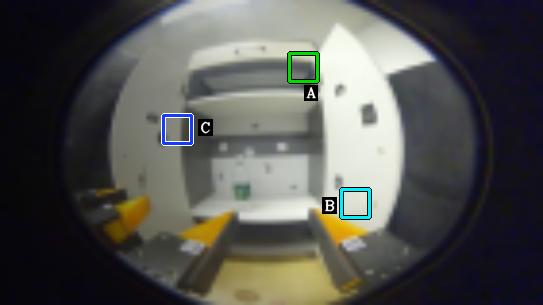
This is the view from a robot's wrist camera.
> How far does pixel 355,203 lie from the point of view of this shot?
about 229 mm
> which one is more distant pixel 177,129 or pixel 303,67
pixel 303,67
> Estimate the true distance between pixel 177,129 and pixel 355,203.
about 534 mm
